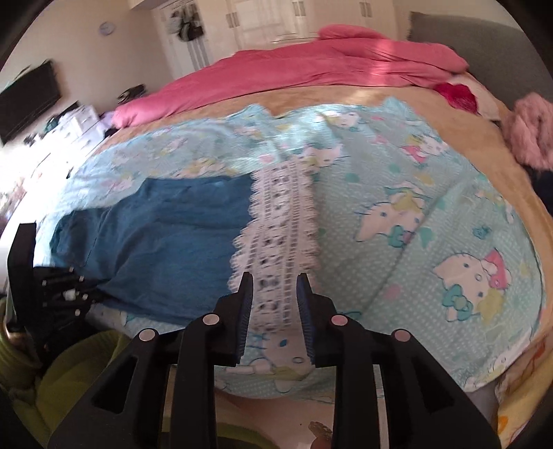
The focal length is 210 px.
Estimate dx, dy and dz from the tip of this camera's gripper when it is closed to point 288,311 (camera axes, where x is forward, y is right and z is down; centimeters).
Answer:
(2.2, 0.9, 2.7)

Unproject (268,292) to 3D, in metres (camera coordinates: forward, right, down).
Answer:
(0.160, -0.005, 0.050)

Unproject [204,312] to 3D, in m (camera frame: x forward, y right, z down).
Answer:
(0.172, -0.062, 0.076)

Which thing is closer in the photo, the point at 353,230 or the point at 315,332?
the point at 315,332

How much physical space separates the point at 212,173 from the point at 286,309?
0.835ft

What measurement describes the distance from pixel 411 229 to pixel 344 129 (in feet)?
0.815

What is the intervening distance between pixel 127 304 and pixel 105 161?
25.76 inches

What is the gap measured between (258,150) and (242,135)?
3.56 inches

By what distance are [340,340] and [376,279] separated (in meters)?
0.114

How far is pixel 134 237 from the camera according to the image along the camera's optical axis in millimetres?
252

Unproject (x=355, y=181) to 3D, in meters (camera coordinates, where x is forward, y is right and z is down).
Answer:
(0.248, 0.102, -0.058)

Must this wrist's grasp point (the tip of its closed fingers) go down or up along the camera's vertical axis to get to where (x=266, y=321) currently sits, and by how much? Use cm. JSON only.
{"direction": "down", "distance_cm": 3.7}

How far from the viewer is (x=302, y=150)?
32.3cm

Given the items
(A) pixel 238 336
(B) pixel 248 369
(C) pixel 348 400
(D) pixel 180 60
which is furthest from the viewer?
(D) pixel 180 60

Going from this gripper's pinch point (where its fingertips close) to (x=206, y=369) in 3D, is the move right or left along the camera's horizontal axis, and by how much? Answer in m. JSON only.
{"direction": "left", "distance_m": 0.021}

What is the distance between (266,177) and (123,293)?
231 millimetres

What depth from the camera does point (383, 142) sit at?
0.998ft

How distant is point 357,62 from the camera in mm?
646

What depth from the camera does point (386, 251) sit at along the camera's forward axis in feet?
0.571

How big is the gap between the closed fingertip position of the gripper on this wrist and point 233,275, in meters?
0.069

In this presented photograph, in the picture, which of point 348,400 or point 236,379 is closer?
point 348,400

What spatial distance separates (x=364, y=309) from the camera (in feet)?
0.495

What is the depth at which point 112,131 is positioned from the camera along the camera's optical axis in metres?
1.364

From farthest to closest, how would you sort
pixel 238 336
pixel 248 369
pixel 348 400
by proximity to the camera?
1. pixel 248 369
2. pixel 238 336
3. pixel 348 400

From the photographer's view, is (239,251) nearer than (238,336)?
No

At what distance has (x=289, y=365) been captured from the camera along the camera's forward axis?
0.150 meters

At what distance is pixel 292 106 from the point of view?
0.496m
